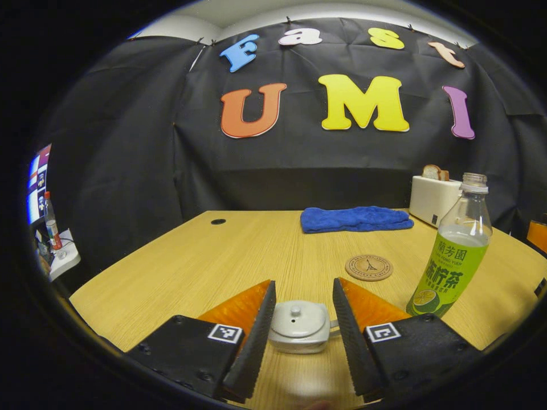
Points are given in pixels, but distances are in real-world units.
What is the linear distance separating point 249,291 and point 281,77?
2.913 ft

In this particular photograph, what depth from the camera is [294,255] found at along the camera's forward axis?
14.64 inches

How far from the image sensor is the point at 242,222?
631 millimetres

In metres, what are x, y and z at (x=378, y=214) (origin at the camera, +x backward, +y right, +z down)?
(-0.490, 0.319, 0.032)

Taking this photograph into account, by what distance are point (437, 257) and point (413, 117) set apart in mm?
682

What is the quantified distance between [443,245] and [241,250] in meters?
0.395

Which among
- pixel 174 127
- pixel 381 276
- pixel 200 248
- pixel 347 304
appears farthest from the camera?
pixel 174 127

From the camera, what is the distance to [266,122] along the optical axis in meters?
0.688

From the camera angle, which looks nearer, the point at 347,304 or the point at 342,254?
the point at 347,304

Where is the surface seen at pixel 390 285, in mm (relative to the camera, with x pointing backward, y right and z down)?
(-218, 178, 147)

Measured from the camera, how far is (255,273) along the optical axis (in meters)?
0.317

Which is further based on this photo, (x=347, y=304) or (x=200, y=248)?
(x=200, y=248)

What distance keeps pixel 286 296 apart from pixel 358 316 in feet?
0.617

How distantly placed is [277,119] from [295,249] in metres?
0.581

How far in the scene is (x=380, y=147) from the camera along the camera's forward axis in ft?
1.809

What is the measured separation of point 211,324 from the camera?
69 millimetres

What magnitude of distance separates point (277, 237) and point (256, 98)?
68.3cm

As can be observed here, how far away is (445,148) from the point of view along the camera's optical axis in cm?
43.6

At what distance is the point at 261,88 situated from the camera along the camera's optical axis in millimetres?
676

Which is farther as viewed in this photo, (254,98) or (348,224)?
(254,98)

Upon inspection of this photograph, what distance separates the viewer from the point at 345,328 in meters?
0.077

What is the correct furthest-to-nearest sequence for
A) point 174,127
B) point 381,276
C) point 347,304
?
1. point 174,127
2. point 381,276
3. point 347,304

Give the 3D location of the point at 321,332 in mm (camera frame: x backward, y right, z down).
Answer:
(-108, 32, 116)
